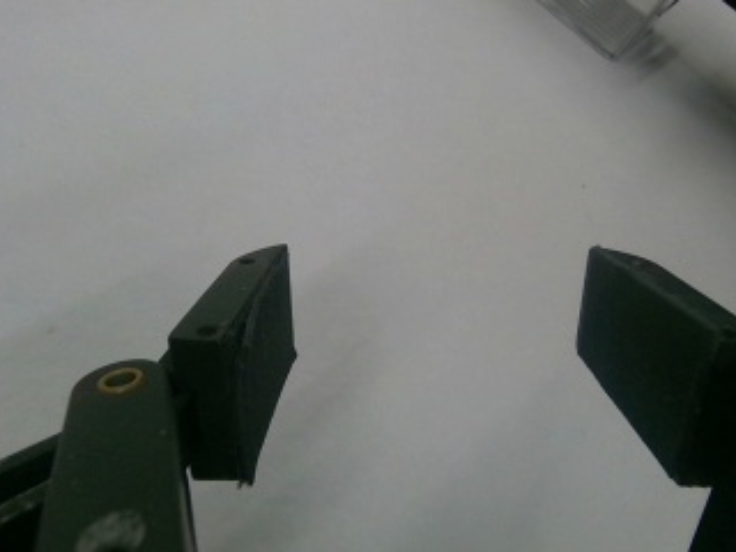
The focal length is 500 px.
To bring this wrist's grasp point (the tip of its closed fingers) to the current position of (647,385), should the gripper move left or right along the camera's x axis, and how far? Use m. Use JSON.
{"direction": "right", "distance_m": 0.035}

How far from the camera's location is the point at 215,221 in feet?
0.57

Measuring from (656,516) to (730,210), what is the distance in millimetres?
199

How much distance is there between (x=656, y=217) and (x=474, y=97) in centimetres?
11.4

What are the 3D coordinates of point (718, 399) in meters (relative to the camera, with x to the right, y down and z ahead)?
(0.052, 0.018, 0.072)

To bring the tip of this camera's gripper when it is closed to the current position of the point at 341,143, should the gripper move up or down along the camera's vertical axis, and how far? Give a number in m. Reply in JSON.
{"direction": "up", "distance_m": 0.057}

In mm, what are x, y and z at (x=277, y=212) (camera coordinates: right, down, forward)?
(-33, -23, 183)

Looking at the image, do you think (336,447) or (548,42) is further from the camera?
(548,42)

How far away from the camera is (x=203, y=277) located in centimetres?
16.3

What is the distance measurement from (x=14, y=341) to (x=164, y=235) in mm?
51

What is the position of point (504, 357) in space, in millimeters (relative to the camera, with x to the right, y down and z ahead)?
(51, 30, 184)

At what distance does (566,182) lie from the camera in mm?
246

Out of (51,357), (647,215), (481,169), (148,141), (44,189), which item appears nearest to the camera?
(51,357)

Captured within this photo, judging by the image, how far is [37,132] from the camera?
0.555 ft

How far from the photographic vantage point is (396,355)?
0.559 ft

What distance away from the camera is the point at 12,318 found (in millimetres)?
140

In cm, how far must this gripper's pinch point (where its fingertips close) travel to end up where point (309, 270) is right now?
7.3

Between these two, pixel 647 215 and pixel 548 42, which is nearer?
pixel 647 215

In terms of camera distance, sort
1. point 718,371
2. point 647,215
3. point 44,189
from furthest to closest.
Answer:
point 647,215, point 44,189, point 718,371

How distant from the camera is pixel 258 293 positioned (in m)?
0.09

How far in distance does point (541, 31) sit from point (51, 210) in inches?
11.54

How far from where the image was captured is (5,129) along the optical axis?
16.6 cm

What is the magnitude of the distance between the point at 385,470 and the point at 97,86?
16.9 centimetres

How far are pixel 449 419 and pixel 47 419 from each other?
115 mm

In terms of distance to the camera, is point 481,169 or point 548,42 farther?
point 548,42

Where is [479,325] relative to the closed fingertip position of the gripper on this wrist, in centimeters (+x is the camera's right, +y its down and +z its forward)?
(2.8, 1.7, 7.6)

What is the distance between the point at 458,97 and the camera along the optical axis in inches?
9.89
